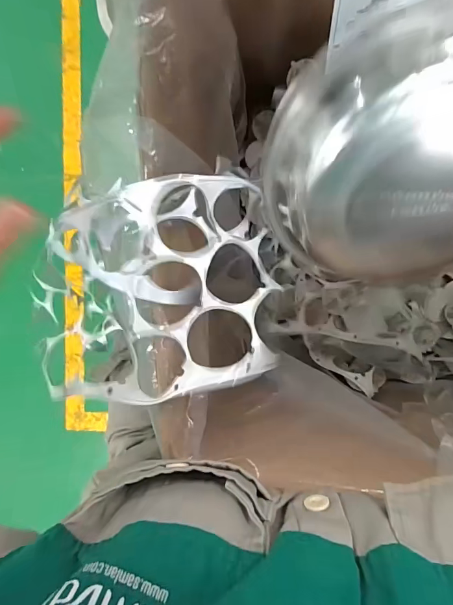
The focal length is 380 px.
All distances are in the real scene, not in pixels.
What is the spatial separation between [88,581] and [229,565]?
65 mm

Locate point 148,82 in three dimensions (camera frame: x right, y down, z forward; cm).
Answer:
(-5.9, -16.7, 28.6)

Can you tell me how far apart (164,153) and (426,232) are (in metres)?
0.204

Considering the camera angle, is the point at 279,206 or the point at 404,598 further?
the point at 279,206

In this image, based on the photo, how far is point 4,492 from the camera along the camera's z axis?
45.9 cm

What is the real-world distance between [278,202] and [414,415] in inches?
10.84

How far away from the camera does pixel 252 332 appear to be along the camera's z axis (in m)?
0.294

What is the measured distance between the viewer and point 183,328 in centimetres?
29.5

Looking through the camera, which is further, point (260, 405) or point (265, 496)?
point (260, 405)

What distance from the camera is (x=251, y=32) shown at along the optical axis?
48.3 cm

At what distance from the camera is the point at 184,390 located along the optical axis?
0.280 metres

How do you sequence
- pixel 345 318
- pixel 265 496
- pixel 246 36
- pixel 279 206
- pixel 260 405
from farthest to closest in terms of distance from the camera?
pixel 345 318, pixel 246 36, pixel 260 405, pixel 279 206, pixel 265 496

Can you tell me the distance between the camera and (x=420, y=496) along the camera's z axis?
0.215 m

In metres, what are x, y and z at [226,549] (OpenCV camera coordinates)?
(0.000, 0.123, 0.187)

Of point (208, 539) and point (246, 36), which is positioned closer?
point (208, 539)

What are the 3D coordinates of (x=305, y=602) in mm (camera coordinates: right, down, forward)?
(34, 129, 161)

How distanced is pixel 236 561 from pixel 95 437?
17.58 inches

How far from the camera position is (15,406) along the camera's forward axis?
47.4 centimetres

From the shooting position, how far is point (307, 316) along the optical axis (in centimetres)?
68.5

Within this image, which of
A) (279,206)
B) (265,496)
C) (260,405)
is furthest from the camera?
(260,405)

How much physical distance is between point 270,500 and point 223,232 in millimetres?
192

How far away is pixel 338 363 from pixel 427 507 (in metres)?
0.380

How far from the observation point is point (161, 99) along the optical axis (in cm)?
29.8
